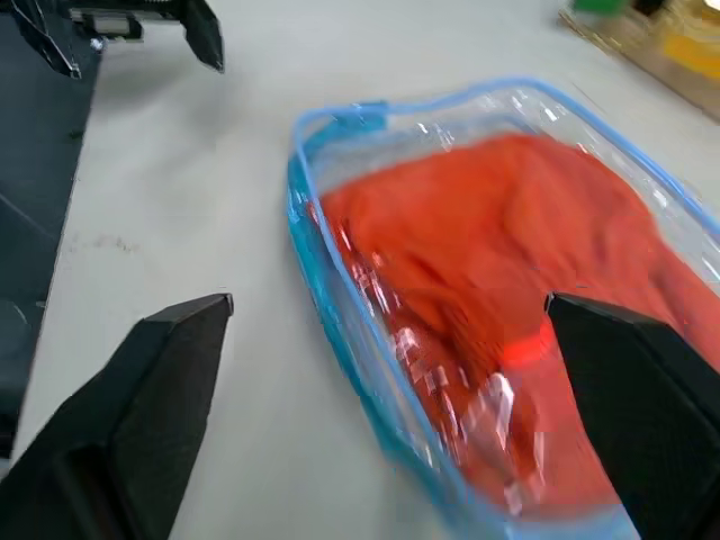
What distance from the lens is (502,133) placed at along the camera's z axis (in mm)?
331

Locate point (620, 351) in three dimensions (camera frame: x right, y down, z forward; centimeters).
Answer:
(4.5, 1.4, 7.5)

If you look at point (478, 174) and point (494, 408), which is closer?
point (494, 408)

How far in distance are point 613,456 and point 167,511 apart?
7.3cm

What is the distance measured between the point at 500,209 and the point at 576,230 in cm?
4.3

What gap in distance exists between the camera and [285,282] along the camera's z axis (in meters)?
0.241

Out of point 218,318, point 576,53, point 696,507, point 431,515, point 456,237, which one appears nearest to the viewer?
point 696,507

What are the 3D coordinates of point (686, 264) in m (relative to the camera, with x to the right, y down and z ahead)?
(0.182, -0.002, 0.242)

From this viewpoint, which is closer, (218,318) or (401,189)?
(218,318)

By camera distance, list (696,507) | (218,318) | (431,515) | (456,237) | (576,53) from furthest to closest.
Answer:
(576,53), (456,237), (431,515), (218,318), (696,507)

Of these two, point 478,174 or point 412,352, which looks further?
point 478,174

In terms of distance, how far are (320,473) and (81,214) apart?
0.697 feet

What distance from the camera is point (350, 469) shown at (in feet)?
0.607

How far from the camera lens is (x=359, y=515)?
17.5cm

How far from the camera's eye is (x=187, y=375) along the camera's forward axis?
7.5 cm

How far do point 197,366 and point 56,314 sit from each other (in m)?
0.194

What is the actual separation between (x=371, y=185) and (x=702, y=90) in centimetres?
33.1

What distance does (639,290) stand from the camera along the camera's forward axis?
226mm

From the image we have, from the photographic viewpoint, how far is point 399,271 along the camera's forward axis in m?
0.224

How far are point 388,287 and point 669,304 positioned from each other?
0.469ft

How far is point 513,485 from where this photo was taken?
0.562 feet

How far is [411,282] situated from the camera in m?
0.220

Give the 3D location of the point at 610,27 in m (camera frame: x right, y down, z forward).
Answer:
(0.262, -0.247, 0.453)
